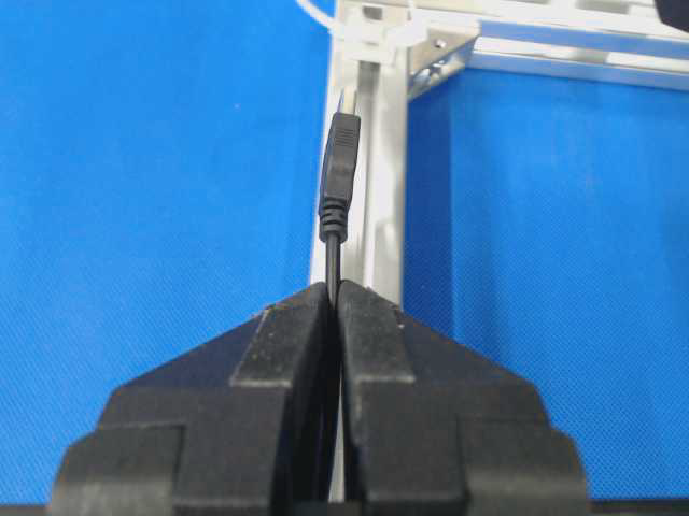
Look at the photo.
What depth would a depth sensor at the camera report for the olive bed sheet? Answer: No olive bed sheet visible
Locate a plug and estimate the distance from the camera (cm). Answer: (341, 177), 15.3 cm
